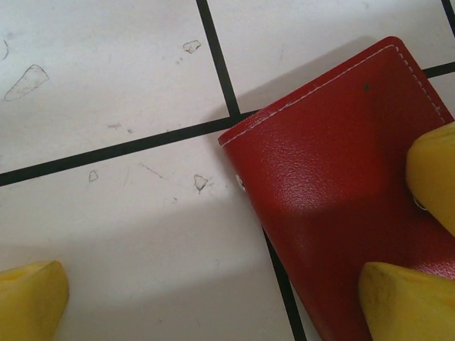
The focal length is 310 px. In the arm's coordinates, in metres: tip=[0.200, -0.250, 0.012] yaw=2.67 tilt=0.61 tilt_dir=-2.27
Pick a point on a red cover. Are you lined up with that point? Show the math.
Red cover: at (317, 158)
Spot straight below the gripper: (208, 272)
Offset right in the picture ≈ 0.032 m
Offset up in the picture ≈ 0.036 m
Picture right, in the arm's axes = (cos(yaw), sin(yaw)) = (cos(2.67), sin(2.67)) = (-0.891, 0.454)
Picture up, in the arm's axes = (-sin(yaw), cos(yaw)) = (-0.454, -0.891)
Move = offset right × picture right + offset up × picture up = 0.032 × (-0.891, 0.454) + 0.036 × (-0.454, -0.891) = (-0.045, -0.018) m
Goal = tip + move = (0.200, -0.250) + (-0.045, -0.018) = (0.155, -0.268) m
Distance to move = √((-0.045)² + (-0.018)²) = 0.048 m
Lined up (within 0.02 m)? 0.048 ≥ 0.02, so no
